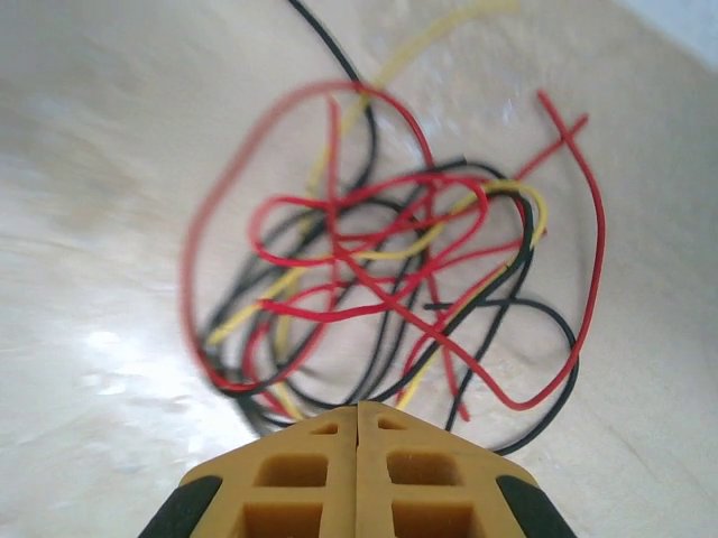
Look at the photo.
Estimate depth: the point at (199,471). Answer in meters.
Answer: 0.066 m
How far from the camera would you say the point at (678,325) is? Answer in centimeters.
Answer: 21.6 cm
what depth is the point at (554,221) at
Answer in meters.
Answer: 0.212 m
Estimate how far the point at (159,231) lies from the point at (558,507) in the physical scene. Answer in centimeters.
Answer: 23.6 cm
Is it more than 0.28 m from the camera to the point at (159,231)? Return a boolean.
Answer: False
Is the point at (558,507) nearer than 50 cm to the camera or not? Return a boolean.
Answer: True
